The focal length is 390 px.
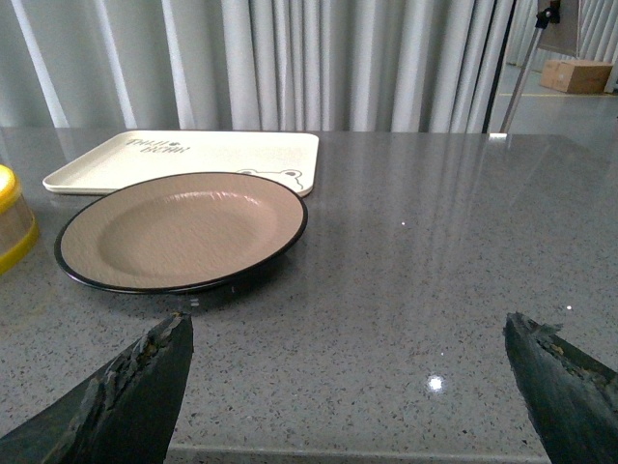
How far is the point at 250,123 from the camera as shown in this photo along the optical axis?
0.804 m

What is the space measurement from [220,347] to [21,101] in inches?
33.50

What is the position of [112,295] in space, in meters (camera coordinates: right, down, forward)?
(-0.177, 0.052, 0.344)

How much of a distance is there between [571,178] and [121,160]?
712 millimetres

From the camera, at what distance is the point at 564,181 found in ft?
1.856

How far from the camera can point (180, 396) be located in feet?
0.305

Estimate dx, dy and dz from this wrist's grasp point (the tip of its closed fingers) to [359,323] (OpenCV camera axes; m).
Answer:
(0.033, 0.047, 0.211)

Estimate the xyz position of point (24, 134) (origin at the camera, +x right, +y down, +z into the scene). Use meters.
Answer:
(-0.596, -0.214, 0.796)

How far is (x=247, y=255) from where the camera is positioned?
34.9cm

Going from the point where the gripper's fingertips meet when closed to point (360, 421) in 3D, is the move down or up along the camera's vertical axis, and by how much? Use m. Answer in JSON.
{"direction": "down", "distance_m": 0.092}

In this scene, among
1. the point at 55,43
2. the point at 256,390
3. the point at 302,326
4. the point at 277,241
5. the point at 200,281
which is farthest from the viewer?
the point at 55,43

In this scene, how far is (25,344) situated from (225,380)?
0.539ft

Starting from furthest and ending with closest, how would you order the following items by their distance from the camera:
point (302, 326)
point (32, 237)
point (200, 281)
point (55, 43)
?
point (55, 43)
point (32, 237)
point (302, 326)
point (200, 281)

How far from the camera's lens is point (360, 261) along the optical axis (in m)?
0.390

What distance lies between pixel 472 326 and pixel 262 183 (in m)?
0.265

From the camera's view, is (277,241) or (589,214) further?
(589,214)

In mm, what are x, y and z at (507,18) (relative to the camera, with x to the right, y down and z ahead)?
(352, -388, 677)

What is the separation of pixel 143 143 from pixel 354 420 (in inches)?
25.64

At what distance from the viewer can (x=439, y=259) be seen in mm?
391

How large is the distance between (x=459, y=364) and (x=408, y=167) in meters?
0.405

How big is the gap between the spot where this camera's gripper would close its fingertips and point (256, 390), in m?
0.181

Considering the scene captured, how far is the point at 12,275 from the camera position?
1.214 ft

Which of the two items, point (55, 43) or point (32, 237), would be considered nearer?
point (32, 237)

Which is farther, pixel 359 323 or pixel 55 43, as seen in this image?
pixel 55 43

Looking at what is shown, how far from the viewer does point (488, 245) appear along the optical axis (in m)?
0.414

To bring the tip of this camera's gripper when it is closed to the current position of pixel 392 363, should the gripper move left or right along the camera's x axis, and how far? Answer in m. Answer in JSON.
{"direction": "right", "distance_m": 0.052}

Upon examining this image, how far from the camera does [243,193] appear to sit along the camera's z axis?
43.9 cm
